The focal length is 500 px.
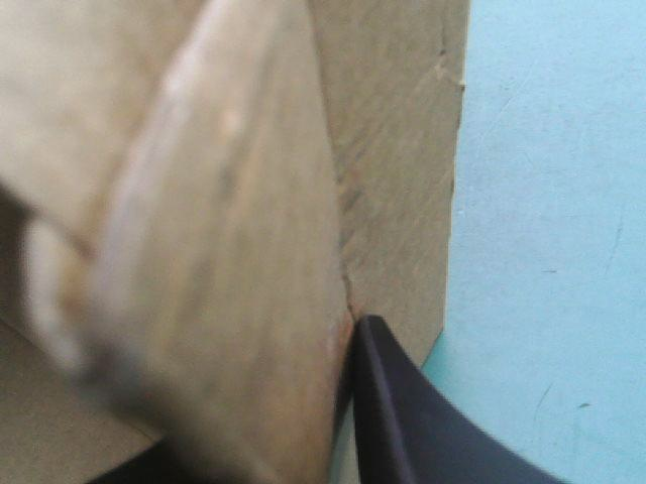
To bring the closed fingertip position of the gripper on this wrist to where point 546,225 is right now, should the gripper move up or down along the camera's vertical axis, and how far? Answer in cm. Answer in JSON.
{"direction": "up", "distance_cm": 2.9}

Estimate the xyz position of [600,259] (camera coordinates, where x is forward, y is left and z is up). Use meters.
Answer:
(0.213, -0.118, -0.017)

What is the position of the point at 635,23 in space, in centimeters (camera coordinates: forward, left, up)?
(30.0, -18.7, 11.7)

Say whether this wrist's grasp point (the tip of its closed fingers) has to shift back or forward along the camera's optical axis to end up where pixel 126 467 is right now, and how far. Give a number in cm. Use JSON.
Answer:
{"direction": "back", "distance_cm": 6.1}

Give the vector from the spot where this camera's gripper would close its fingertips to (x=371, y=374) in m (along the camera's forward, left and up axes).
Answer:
(-0.031, -0.008, 0.004)

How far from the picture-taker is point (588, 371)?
18.6cm

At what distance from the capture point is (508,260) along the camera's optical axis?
220mm

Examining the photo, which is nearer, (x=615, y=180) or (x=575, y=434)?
(x=575, y=434)

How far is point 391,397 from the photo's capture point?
82 mm

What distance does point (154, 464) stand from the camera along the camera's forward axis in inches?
2.44

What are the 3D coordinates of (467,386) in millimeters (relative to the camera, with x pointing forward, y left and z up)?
(190, -55, -64)

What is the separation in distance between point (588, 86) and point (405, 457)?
0.27 meters

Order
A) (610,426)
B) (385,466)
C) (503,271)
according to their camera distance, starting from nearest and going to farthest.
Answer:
(385,466), (610,426), (503,271)

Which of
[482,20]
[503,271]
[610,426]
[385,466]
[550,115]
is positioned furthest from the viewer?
[482,20]

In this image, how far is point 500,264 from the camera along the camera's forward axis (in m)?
0.22

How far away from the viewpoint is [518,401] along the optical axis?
7.23 inches

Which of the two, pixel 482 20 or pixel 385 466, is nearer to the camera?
pixel 385 466

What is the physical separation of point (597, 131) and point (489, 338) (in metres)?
0.13

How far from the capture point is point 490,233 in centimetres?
23.0

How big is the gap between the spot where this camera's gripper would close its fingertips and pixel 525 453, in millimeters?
99

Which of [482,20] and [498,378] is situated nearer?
[498,378]

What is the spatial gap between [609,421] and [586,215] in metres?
0.09

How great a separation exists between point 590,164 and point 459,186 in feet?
0.20

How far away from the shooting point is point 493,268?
0.22 m

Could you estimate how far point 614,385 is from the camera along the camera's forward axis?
182 mm

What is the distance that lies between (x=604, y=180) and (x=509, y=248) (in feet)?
0.20

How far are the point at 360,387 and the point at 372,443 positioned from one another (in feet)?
0.05
